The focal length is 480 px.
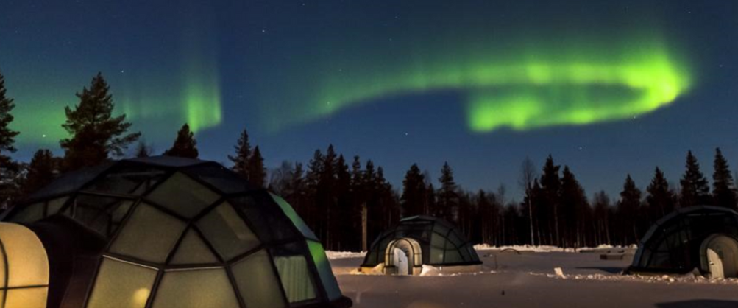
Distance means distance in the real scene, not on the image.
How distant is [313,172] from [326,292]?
7195cm

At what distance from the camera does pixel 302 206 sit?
7555 cm

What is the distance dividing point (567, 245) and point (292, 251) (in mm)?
78544

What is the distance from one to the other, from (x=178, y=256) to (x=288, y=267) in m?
1.66

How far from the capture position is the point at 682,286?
54.3 ft

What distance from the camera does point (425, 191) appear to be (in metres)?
78.6

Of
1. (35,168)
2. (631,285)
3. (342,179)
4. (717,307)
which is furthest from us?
(342,179)

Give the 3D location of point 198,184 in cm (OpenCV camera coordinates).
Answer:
(-271, 49, 776)

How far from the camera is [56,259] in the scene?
6.32m

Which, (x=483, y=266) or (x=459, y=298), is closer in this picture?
(x=459, y=298)

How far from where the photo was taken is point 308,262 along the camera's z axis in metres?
8.00

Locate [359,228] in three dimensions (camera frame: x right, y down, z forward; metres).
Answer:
(-1.37, 11.03, 71.69)

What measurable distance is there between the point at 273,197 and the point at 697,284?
16425 mm

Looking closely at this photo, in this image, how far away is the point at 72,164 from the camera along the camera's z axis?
37.4 metres

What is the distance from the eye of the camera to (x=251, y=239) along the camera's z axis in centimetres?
732

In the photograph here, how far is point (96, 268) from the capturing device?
20.8 ft

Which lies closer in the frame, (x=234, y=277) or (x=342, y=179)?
(x=234, y=277)

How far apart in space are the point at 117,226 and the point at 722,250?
22.7 metres

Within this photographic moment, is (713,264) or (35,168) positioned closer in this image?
(713,264)

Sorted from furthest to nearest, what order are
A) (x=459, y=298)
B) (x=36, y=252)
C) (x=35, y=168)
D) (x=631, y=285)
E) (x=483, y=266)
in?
(x=35, y=168) > (x=483, y=266) > (x=631, y=285) > (x=459, y=298) > (x=36, y=252)

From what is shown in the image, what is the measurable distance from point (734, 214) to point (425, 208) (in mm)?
57052

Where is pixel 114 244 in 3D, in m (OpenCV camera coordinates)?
(-3.43, 1.22, 6.61)

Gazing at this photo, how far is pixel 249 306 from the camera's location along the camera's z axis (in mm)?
6737
